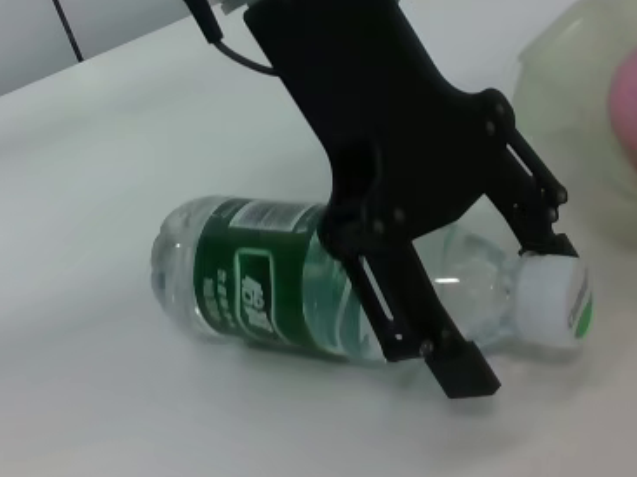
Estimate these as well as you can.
If someone at the camera is told to take the leftmost of the two, which do they pick, the white cap at pixel [552, 298] or the bottle at pixel [242, 270]?
A. the white cap
B. the bottle
B
Suppose the bottle at pixel [242, 270] gets carried past the white cap at pixel [552, 298] to its far side. Would it go right or left across the image?
A. right
B. left
A
